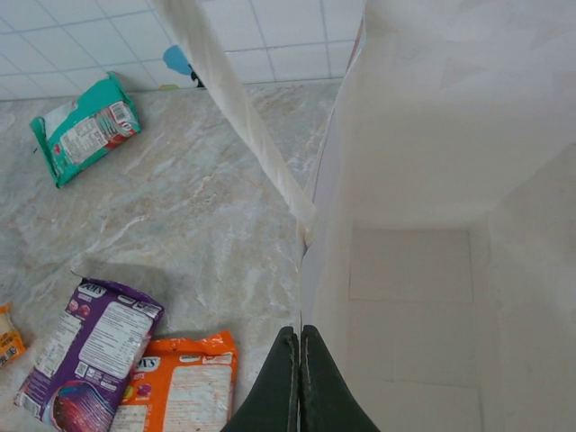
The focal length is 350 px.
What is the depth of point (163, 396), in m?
0.326
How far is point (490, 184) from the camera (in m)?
0.261
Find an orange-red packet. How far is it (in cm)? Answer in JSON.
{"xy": [181, 387], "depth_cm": 32.7}
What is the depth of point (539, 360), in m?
0.231
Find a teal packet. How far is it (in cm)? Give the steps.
Location: (81, 130)
Edges: (44, 154), (132, 100)
Span in pixels = sqrt((132 - 44)**2 + (154 - 100)**2) = 103 px
Physical span ~ 14.5 cm
Distance from the camera = focal length * physical span / span in pixels = 350 * 14.5 / 103 = 49.3 cm
